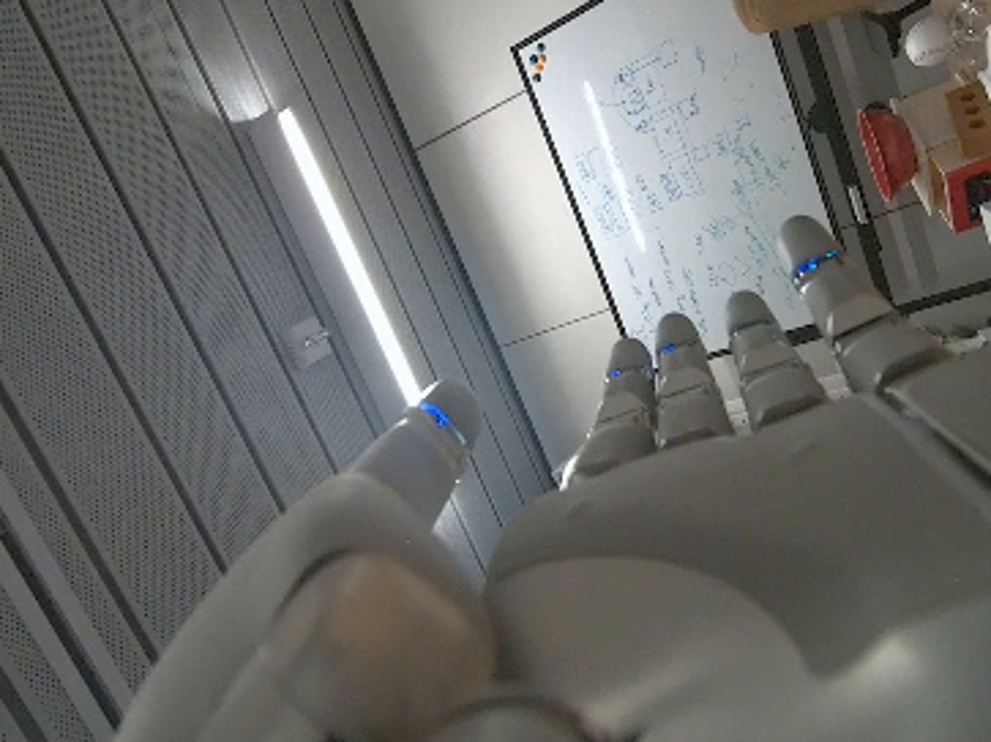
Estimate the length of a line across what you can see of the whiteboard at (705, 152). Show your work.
Physical size ~ 75.2 cm
Edges: (574, 203), (796, 118)
Size in the image = sqrt((796 - 574)**2 + (203 - 118)**2) = 238 px
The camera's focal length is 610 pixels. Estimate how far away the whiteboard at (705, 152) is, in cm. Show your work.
Distance = focal length * physical size / size in the image = 610 * 75.2 / 238 = 192.7 cm
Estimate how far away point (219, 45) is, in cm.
183.6
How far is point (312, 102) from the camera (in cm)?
212.8
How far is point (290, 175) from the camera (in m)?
1.829
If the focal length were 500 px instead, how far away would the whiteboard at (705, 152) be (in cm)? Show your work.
Distance = focal length * physical size / size in the image = 500 * 75.2 / 238 = 158.0 cm
